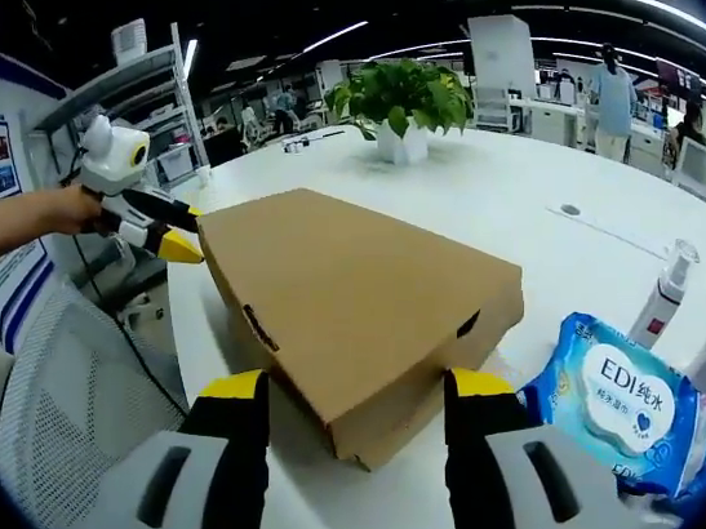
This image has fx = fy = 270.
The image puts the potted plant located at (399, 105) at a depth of 22.0 in.
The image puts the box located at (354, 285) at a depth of 5.6 in.
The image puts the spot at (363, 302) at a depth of 5.1 in.
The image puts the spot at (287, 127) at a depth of 208.7 in.
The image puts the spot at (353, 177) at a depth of 25.6 in.
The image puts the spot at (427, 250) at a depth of 6.7 in.
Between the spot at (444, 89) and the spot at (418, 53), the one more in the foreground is the spot at (444, 89).
